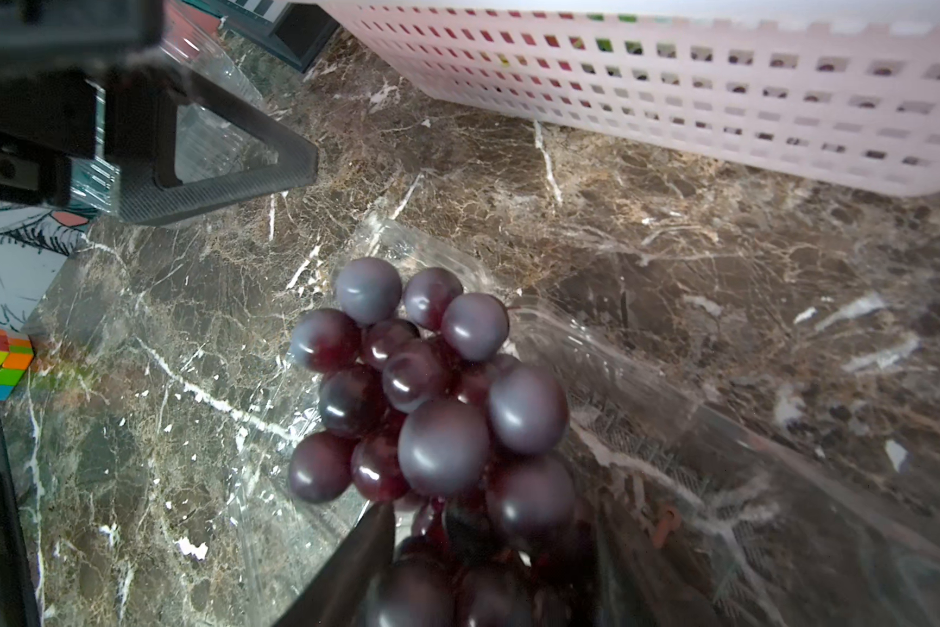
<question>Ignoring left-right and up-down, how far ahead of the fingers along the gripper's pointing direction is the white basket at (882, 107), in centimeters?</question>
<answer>5.6</answer>
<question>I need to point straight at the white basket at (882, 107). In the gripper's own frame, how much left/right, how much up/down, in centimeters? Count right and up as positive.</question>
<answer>11.1, 9.0</answer>
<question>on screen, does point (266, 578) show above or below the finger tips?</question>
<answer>below</answer>
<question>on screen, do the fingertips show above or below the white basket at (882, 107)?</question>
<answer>below</answer>
